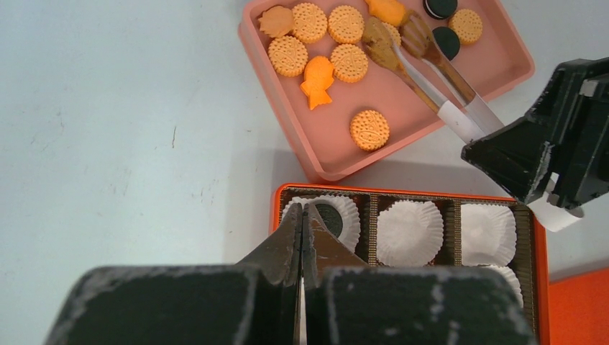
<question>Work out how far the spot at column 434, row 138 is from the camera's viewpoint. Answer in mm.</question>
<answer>411 mm</answer>
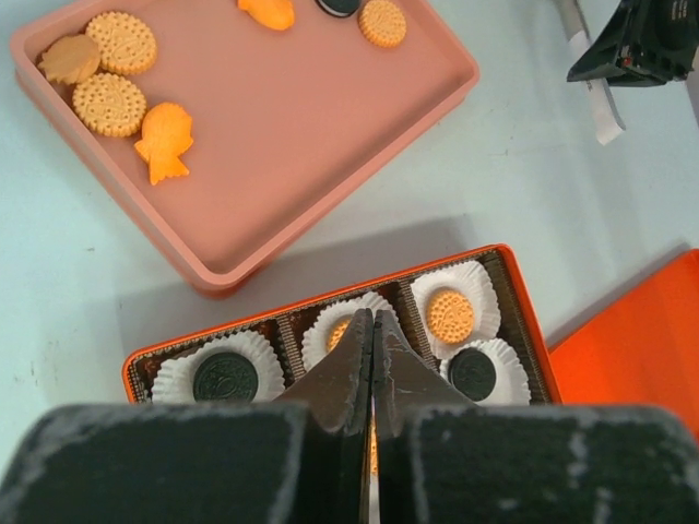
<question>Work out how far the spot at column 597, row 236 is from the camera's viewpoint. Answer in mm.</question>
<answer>529 mm</answer>
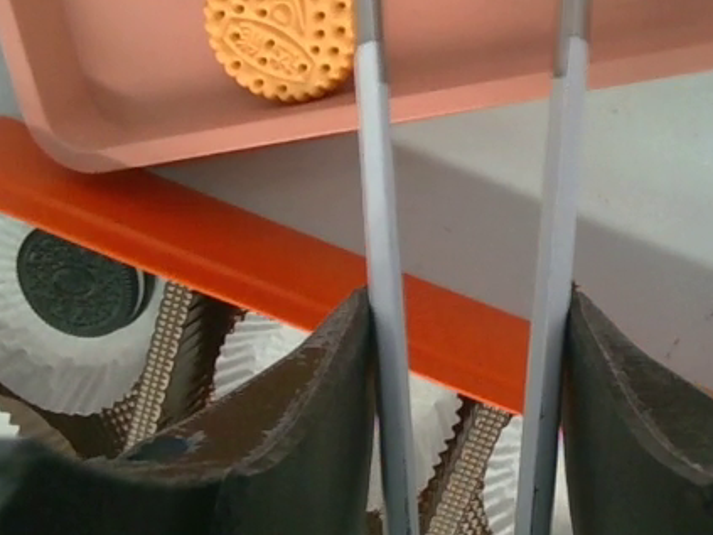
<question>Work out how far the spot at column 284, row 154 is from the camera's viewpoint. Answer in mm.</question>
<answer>261 mm</answer>
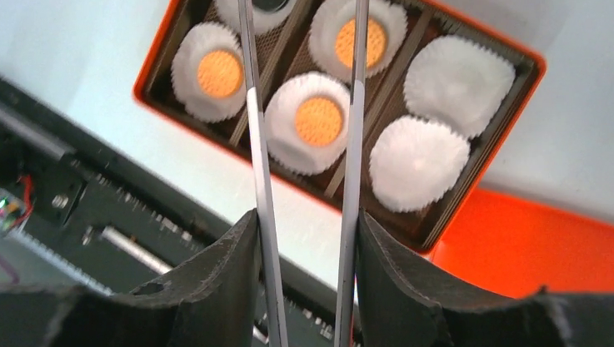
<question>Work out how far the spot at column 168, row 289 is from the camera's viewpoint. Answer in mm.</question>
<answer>72 mm</answer>
